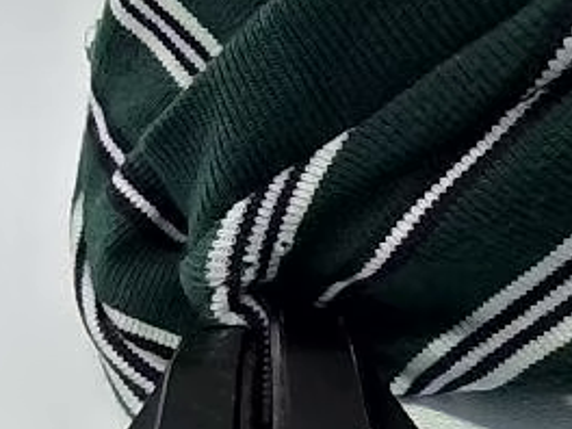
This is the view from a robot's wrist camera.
the spot at pixel <453, 55> depth (from camera) ... 7.5 cm.
the spot at pixel <24, 282> camera range ... 13.9 cm.
3D dist the spot at pixel <235, 328> to the spot at pixel <453, 55> ... 4.1 cm.
